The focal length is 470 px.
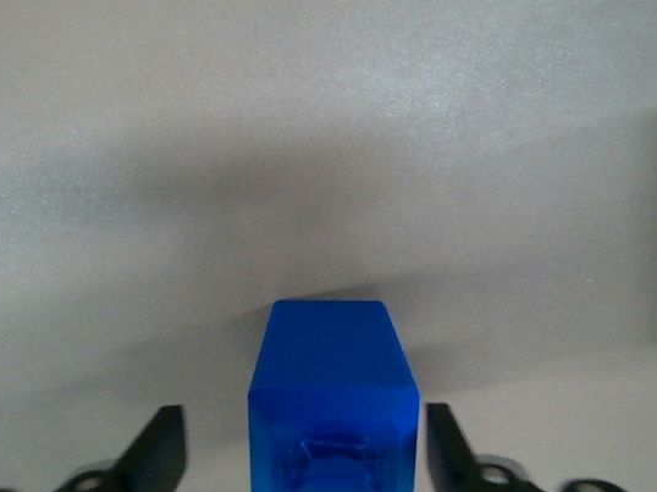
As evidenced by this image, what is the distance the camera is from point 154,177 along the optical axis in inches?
7.16

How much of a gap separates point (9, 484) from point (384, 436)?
192 mm

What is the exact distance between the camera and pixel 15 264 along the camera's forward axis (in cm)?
19.1

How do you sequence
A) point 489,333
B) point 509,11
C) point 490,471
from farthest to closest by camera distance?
point 489,333, point 509,11, point 490,471

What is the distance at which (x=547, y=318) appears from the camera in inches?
7.52

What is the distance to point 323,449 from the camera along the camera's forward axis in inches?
4.77

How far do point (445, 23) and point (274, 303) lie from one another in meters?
0.124

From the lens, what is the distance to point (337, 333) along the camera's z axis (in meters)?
0.160

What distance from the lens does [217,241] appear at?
18.7 centimetres

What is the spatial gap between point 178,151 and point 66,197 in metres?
0.048

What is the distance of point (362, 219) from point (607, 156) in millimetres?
97

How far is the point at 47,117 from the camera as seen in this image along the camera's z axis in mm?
178

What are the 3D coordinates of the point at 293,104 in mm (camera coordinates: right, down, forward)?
(-13, -53, 175)

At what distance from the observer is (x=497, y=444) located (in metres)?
0.204

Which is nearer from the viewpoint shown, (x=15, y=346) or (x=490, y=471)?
(x=490, y=471)

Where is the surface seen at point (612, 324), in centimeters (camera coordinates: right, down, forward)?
(11.8, 3.2, 19.1)

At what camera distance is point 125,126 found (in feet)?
0.584

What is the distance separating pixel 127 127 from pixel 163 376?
103 millimetres

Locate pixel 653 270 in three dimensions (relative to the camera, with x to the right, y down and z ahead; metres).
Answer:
(0.131, 0.010, 0.185)

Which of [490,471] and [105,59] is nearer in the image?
[490,471]

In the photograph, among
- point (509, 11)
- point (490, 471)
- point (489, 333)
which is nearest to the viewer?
point (490, 471)

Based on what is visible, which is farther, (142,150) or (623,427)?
(623,427)

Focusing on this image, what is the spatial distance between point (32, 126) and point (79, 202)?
3.2 centimetres
